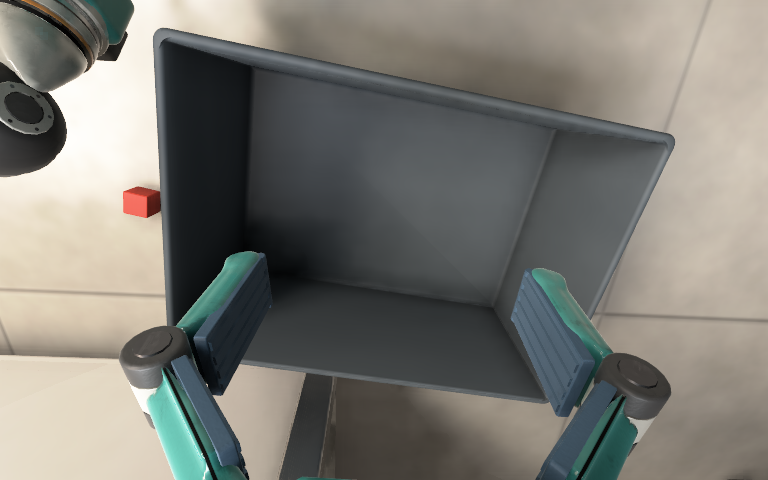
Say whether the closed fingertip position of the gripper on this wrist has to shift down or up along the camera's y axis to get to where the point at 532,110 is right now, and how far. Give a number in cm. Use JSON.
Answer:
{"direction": "up", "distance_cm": 12.0}

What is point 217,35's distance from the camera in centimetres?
42.3

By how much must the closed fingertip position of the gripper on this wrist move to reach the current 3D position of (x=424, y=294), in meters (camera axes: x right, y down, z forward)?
(0.062, 0.070, 0.419)

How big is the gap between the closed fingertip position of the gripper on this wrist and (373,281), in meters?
0.412

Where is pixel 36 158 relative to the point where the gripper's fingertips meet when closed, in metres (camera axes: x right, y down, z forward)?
(-0.228, -0.070, 0.088)

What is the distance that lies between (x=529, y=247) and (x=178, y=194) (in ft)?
1.402

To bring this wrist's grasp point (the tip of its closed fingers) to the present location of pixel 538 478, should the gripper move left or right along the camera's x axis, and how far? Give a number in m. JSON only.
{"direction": "right", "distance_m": 0.029}

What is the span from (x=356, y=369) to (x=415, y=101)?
0.336 metres

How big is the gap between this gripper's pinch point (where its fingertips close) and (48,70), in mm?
266

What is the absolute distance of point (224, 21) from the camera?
1.371 feet

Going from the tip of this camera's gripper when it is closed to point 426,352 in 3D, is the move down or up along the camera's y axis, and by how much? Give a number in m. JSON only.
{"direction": "down", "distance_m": 0.121}

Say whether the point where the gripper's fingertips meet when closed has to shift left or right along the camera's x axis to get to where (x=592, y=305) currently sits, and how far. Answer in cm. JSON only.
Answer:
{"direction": "right", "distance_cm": 20.4}

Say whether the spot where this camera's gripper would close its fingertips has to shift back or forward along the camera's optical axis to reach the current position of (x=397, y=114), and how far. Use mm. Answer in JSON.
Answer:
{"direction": "forward", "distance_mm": 318}

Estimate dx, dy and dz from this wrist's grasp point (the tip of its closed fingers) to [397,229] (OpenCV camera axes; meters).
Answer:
(0.017, -0.033, 0.377)

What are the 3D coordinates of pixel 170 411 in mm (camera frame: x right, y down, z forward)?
(-49, 39, 79)

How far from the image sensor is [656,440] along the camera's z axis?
70.1 centimetres

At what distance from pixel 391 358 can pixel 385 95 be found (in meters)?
0.327

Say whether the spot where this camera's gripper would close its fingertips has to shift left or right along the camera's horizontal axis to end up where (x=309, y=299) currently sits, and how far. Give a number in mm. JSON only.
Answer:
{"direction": "left", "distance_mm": 108}

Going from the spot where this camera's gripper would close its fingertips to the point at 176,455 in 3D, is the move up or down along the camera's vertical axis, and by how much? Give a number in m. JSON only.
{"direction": "down", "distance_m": 0.028}

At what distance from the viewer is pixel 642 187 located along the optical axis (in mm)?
305
